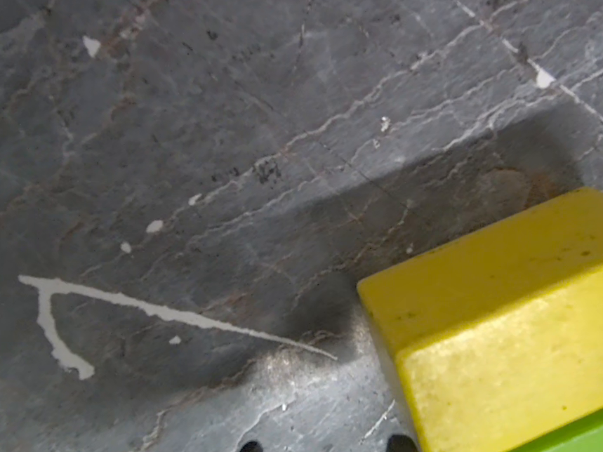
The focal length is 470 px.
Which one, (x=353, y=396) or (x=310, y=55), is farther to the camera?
(x=353, y=396)

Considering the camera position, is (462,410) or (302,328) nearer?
(462,410)

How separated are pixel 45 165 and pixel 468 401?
8.9cm

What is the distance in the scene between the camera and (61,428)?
0.357 ft

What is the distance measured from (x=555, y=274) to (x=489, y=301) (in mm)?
13

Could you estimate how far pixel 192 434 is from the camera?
0.114 metres

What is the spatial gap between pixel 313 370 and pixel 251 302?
0.022 metres

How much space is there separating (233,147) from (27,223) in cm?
4.2

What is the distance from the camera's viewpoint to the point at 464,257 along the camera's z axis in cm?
9.8

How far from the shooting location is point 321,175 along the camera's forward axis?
99mm

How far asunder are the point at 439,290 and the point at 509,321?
0.047 ft

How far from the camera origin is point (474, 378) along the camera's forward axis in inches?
3.26

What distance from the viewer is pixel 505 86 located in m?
0.098

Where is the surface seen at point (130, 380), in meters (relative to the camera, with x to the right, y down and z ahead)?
(-0.037, 0.032, 0.107)

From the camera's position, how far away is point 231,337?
10.7 centimetres

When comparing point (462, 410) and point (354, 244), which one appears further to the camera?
point (354, 244)

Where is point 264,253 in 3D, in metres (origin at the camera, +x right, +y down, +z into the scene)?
(-0.008, 0.005, 0.103)

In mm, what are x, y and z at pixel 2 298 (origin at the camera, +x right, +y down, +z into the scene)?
(-60, 14, 99)

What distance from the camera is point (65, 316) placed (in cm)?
10.1

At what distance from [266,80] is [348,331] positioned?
0.056 m

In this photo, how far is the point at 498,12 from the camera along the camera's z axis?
94 millimetres
